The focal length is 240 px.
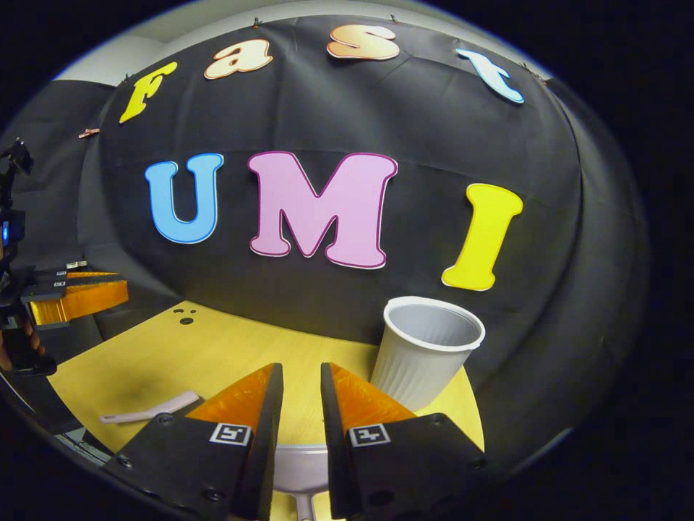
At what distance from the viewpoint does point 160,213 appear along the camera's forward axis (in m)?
0.566

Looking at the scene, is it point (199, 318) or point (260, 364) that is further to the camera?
point (199, 318)

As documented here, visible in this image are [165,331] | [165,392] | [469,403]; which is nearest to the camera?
[165,392]

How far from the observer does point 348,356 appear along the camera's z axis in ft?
2.075

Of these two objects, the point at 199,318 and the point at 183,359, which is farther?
the point at 199,318

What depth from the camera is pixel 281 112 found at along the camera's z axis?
45.0 centimetres

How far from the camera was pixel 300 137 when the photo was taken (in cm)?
47.4

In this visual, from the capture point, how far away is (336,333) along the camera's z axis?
680mm

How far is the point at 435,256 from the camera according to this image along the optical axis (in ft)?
1.787

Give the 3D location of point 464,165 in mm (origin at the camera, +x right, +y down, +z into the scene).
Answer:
(293, -253, 461)

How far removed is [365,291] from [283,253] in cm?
24.8

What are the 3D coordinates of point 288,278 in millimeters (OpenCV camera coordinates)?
(-162, 58, 624)

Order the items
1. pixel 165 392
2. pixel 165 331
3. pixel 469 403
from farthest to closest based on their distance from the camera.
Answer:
pixel 165 331 > pixel 469 403 > pixel 165 392

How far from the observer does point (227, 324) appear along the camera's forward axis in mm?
694

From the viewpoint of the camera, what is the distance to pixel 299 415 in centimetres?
38.0

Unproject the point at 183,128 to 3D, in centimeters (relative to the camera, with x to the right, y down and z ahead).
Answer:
(-45.8, -46.4, 45.4)

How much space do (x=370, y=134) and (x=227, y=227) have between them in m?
0.474

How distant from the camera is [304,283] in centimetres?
62.2

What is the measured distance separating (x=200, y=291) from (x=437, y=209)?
0.791 m

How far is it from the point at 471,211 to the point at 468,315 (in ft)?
0.891

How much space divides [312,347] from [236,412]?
1.993 ft

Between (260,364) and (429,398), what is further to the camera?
(260,364)

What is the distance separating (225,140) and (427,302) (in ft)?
2.317
